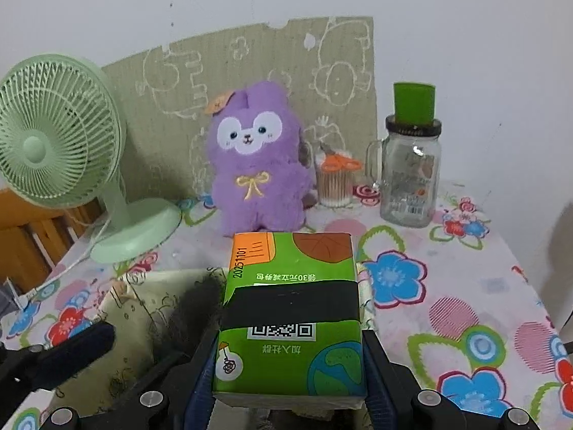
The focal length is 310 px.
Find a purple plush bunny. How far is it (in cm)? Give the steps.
Position in the image: (262, 184)
Endpoints: (215, 169), (298, 152)
Size in pixels = sqrt((298 - 215)^2 + (169 - 152)^2) = 85 px
True size: about 11.5 cm
Distance from the camera = focal length * true size / size in pixels = 310 * 11.5 / 85 = 41.9 cm
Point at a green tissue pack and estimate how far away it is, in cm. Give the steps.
Position in the image: (290, 345)
Endpoints: (221, 320), (359, 321)
Size in pixels = sqrt((359 - 221)^2 + (321 - 320)^2) = 138 px
True size: about 4.9 cm
Distance from the camera = focal length * true size / size in pixels = 310 * 4.9 / 138 = 11.0 cm
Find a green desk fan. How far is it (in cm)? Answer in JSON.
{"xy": [56, 126], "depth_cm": 25.6}
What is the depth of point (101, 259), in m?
0.425
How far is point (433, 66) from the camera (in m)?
0.380
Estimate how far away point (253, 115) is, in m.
0.396
